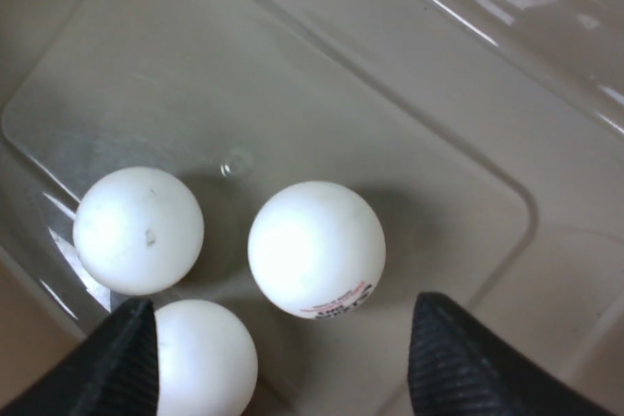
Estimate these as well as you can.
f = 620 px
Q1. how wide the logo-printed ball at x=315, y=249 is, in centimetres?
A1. 3.8 centimetres

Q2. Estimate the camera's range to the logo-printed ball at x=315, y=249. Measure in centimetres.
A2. 16.9 centimetres

